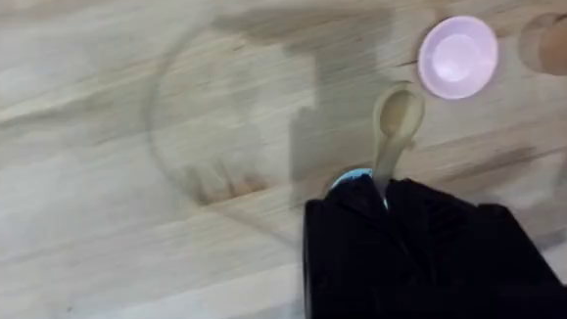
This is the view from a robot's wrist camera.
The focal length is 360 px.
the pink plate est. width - 8 centimeters.
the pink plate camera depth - 36 centimeters.
